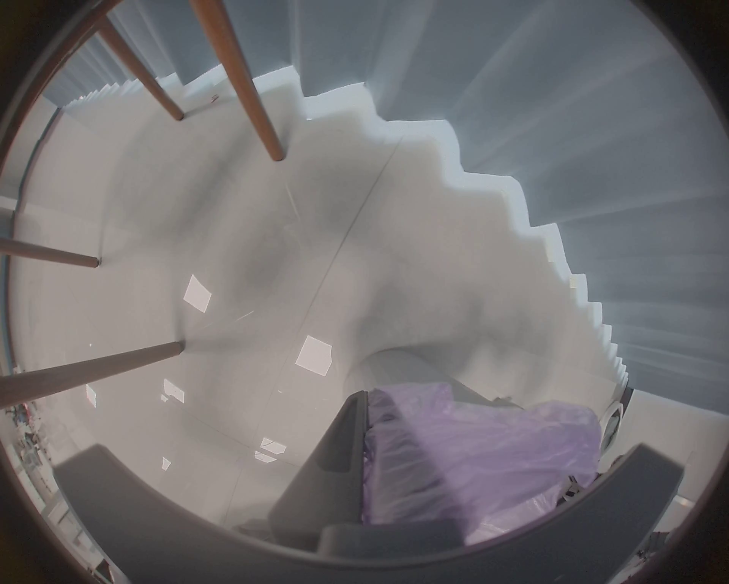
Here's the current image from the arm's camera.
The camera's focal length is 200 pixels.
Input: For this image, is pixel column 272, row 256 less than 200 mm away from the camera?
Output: no
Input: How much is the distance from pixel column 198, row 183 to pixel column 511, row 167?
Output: 631 mm
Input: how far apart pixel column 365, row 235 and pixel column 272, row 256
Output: 165 mm
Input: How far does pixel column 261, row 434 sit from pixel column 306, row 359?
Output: 208 mm
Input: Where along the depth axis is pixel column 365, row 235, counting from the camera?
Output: 339 mm
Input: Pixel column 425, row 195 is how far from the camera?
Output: 352 mm
